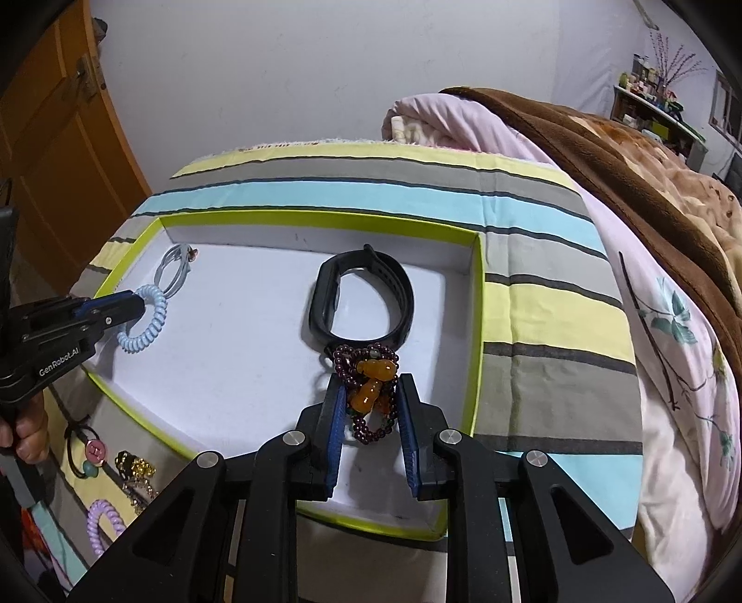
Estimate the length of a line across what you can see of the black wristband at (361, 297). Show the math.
Actual size ≈ 5.3 cm
Edge pixels: (311, 302), (412, 294)
Size in pixels = √((412 - 311)² + (302 - 294)²) = 101 px
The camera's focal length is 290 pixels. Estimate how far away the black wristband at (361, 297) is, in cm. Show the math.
Depth = focal length × actual size / size in pixels = 290 × 5.3 / 101 = 15.2 cm
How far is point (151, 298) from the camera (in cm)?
18.2
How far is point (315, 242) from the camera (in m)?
0.19
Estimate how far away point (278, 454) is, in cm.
6.6
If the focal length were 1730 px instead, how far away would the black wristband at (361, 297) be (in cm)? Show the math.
Depth = focal length × actual size / size in pixels = 1730 × 5.3 / 101 = 90.8 cm
